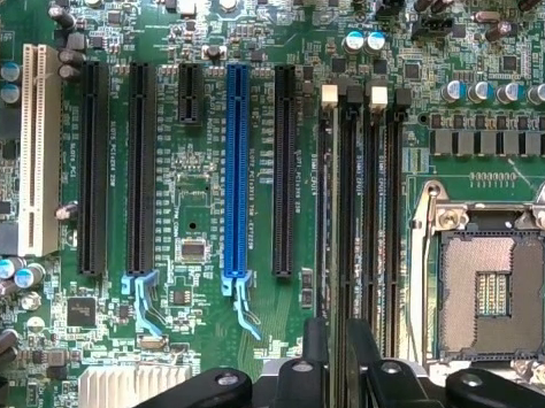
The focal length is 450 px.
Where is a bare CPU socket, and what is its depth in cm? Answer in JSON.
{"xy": [493, 285], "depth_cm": 20.7}
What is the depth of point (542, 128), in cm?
20.9
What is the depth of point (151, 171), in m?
0.197
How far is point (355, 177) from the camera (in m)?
0.203
